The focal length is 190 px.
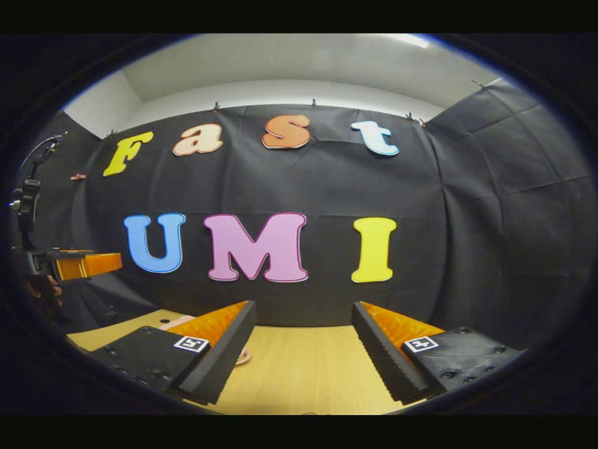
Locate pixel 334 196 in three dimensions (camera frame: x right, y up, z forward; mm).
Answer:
(122, 111, 646)

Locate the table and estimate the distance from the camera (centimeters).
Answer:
(301, 374), 37.8 centimeters

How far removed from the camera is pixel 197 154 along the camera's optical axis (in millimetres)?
650

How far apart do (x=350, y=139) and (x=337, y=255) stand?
1.712ft

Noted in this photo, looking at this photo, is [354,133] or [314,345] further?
[354,133]

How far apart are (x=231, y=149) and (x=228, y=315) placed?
2.329 feet

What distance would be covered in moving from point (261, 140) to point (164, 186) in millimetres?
471

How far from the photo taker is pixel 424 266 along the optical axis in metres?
0.645

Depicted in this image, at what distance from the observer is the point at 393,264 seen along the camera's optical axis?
0.643m

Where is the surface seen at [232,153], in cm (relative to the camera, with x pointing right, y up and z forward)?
(-25.7, 31.6, 64.7)

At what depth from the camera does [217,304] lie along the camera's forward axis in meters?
0.632

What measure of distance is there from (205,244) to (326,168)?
541 mm

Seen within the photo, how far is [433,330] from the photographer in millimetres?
69

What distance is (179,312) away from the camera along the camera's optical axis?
0.634 meters

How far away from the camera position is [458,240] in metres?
0.573

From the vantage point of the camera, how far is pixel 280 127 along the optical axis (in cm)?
68.1
